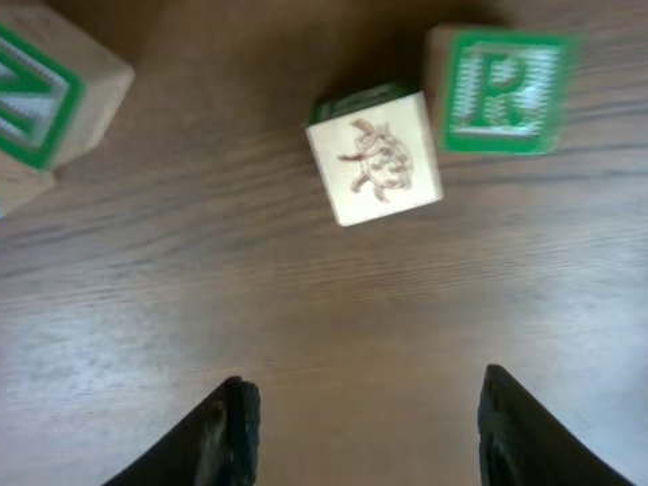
Given pixel (442, 74) and pixel (493, 277), return the one farther from the camera. Return JSON. Answer: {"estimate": "pixel (493, 277)"}
Camera distance of pixel (432, 452) in cm? Return JSON. Answer: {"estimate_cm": 21.9}
Depth to pixel (326, 83), please. Measure in cm. Return JSON. Answer: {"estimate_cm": 13.8}
how far away is pixel (478, 132) from the camera in this shot
Measure in cm. Return JSON. Answer: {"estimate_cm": 11.2}
